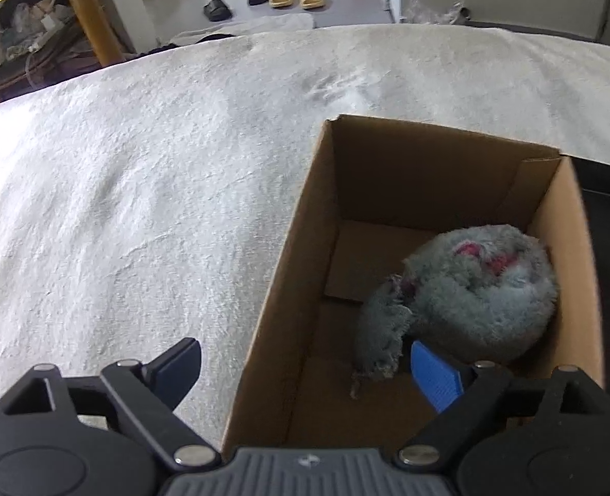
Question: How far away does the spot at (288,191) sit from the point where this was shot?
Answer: Approx. 30.5 cm.

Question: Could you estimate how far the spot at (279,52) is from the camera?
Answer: Approx. 44.1 cm.

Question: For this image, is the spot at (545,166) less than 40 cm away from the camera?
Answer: Yes.

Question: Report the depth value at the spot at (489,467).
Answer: Approx. 5.2 cm.

